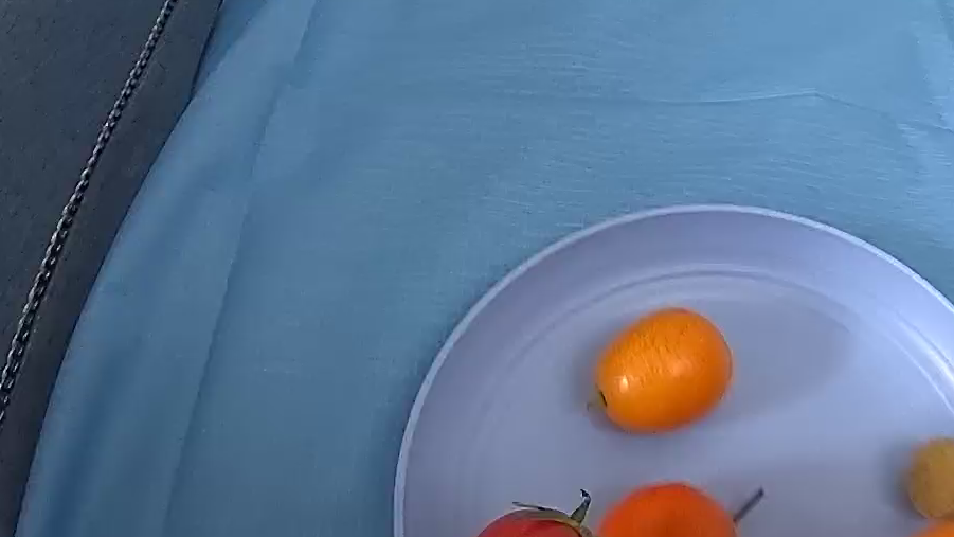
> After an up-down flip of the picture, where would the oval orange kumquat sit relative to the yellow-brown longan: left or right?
left
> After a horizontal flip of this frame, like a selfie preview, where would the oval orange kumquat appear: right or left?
left
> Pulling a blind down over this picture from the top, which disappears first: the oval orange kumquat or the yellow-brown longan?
the oval orange kumquat
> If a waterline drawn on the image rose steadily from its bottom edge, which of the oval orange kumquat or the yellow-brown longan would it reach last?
the oval orange kumquat
